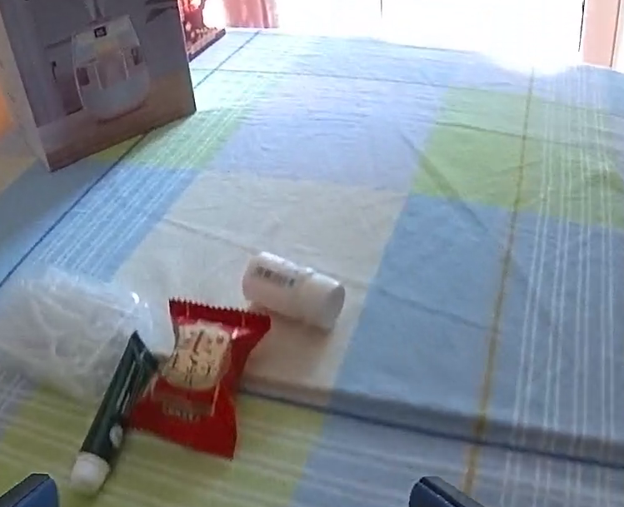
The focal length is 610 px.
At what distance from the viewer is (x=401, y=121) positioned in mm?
471

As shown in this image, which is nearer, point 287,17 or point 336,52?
point 336,52

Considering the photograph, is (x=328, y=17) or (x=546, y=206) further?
(x=328, y=17)

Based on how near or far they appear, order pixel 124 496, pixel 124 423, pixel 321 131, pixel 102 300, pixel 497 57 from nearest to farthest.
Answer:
1. pixel 124 496
2. pixel 124 423
3. pixel 102 300
4. pixel 321 131
5. pixel 497 57

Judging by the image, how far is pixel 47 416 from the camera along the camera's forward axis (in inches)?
10.80

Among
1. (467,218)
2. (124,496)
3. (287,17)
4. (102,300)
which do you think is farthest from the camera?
(287,17)

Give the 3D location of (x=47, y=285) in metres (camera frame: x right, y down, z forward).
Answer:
(-0.139, 0.015, 0.308)

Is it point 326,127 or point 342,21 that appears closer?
point 326,127

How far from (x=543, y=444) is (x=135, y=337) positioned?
0.641 feet

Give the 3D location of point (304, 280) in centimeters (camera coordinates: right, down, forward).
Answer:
(-0.4, 1.3, 30.1)

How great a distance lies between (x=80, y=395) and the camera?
0.907ft

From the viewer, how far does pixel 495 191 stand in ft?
1.30

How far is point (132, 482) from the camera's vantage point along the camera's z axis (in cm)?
24.6

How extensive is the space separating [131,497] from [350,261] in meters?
0.18

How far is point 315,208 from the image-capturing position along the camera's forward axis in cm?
38.9

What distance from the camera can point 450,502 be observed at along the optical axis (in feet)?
0.38

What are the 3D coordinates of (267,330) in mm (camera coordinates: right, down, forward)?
(-22, 39, 311)

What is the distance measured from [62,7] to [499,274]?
1.081 feet

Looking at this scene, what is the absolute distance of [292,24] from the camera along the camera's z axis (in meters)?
1.46

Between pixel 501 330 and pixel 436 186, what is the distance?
12.8cm

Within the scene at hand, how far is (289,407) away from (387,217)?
149 millimetres

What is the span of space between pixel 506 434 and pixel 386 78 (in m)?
0.36

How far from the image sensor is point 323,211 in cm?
38.7
